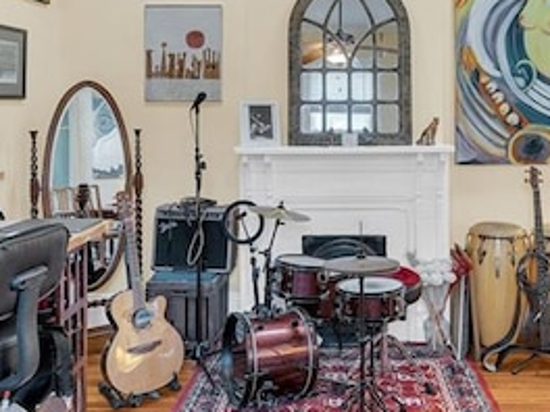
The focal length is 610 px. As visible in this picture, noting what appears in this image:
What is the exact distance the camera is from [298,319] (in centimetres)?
290

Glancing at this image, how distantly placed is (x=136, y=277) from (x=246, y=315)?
582mm

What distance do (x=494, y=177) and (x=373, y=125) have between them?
0.85 metres

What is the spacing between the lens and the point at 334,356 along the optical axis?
11.6 ft

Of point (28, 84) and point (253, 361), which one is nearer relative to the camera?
point (253, 361)

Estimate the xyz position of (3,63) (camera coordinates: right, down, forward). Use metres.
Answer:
(-1.43, -0.78, 3.38)

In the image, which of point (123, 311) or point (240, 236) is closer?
point (123, 311)

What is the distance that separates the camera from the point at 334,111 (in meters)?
3.67

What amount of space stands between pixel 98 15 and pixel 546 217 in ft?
10.2

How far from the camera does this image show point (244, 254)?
388cm

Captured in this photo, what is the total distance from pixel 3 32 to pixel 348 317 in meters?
2.37

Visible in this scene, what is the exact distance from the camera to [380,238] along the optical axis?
12.1 feet

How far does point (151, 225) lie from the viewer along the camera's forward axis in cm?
401

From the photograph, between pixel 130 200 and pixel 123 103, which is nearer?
pixel 130 200

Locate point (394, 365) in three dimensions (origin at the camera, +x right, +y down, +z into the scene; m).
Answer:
(0.66, 0.84, 3.39)

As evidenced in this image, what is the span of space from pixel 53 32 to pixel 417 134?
2339 mm

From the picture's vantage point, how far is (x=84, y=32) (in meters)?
3.92

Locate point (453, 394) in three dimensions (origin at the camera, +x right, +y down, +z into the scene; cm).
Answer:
(87, 90, 302)

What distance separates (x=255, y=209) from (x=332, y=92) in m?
1.03

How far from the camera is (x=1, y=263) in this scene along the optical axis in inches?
66.1

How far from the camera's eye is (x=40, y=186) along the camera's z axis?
3.74 metres
